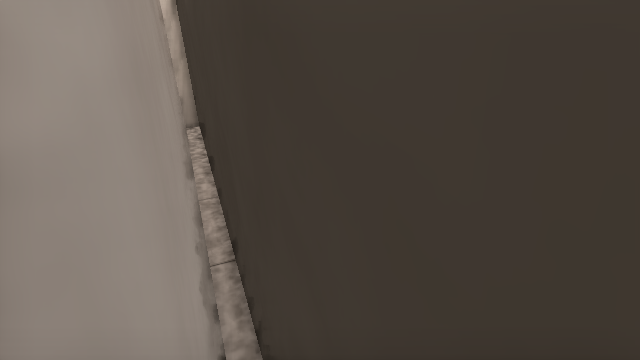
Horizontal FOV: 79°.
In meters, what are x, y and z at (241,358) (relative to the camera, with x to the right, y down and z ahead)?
(-0.230, 0.523, 1.140)

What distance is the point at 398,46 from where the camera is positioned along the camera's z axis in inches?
5.15

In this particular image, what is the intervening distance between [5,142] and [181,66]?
9.841 feet

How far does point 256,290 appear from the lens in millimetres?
876

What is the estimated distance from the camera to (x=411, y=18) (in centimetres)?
12.1

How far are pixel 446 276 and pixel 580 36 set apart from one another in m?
0.08

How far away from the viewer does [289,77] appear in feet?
0.88

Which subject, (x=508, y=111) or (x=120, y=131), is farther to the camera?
(x=120, y=131)

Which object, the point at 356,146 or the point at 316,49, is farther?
the point at 316,49

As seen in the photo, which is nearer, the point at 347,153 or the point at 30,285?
the point at 30,285

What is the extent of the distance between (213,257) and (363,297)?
1.45 metres

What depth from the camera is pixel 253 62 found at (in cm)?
38.4

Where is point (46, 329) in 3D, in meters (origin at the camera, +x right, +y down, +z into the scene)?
(-0.046, 0.025, 0.065)

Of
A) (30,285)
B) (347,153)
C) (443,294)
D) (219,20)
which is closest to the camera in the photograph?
(30,285)

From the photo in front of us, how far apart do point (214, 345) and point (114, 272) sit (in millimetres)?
564

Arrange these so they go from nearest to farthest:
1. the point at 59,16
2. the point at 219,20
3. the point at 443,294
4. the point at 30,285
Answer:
1. the point at 30,285
2. the point at 59,16
3. the point at 443,294
4. the point at 219,20

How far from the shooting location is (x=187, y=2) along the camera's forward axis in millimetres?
1291

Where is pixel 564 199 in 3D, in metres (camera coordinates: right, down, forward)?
(0.051, 0.004, 0.082)

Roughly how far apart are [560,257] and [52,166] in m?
0.11

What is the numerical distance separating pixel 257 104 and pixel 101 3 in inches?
8.72

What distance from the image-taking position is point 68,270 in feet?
0.26

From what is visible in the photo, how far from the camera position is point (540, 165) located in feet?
0.28

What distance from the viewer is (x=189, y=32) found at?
1.57 metres
